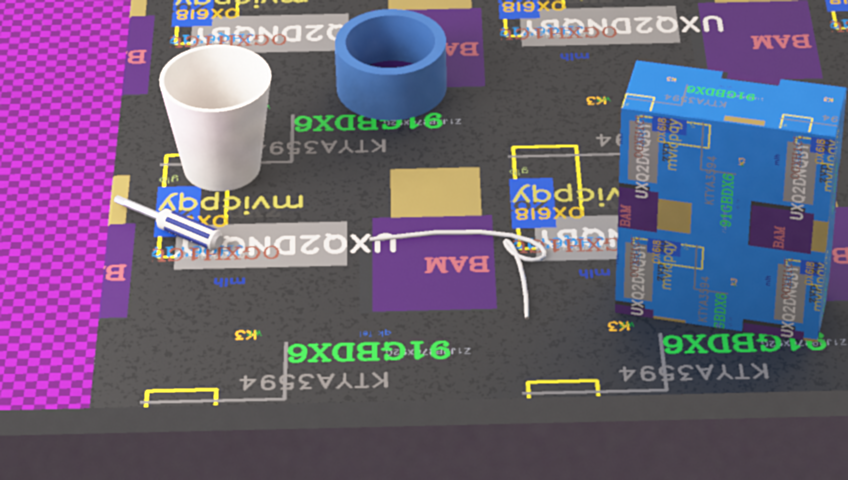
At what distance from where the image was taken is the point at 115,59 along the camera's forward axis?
3743 mm

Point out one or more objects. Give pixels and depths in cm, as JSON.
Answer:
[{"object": "box", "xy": [727, 199], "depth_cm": 222.0}]

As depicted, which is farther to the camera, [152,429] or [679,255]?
[679,255]

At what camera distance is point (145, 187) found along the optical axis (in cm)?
244.9

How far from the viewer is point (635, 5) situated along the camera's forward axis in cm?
263.4

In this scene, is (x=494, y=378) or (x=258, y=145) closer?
(x=494, y=378)

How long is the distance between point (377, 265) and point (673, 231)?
255 mm

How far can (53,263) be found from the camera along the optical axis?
11.287 feet

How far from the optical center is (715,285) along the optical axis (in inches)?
89.60

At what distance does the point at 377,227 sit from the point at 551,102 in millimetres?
219

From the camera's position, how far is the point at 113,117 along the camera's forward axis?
365.1 centimetres

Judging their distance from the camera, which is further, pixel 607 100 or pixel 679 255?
pixel 607 100

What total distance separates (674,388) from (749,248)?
12.0 centimetres

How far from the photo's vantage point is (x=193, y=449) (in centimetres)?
160.3

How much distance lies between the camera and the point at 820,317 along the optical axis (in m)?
2.283

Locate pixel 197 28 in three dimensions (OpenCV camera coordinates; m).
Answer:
(-0.199, -0.186, 2.619)

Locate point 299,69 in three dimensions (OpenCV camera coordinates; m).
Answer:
(-0.107, -0.147, 2.570)

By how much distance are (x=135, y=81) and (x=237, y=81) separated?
14.3 centimetres
